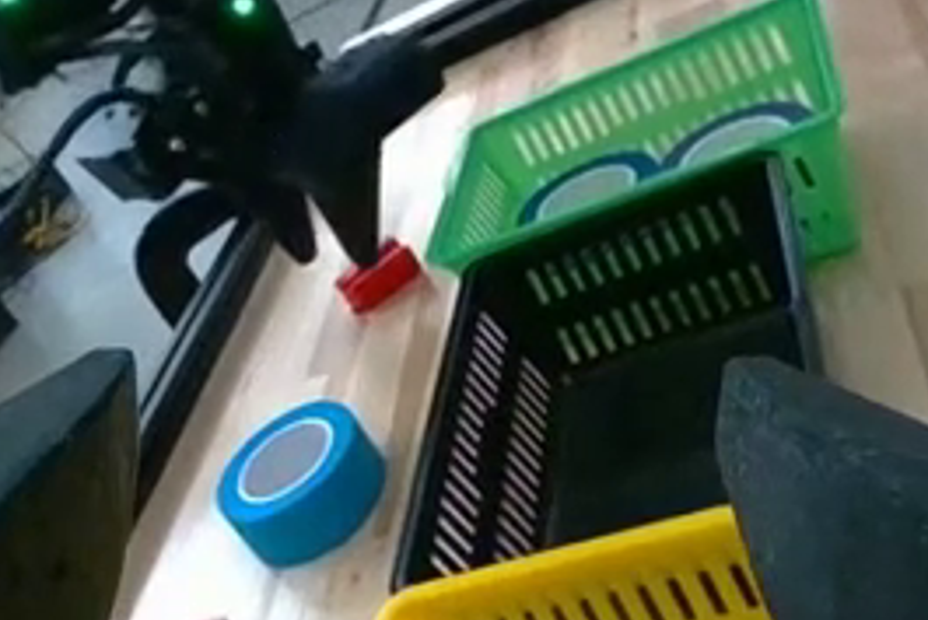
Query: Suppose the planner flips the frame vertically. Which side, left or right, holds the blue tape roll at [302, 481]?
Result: Left
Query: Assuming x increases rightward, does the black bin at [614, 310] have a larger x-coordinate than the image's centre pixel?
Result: Yes
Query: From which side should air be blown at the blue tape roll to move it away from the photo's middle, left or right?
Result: Right
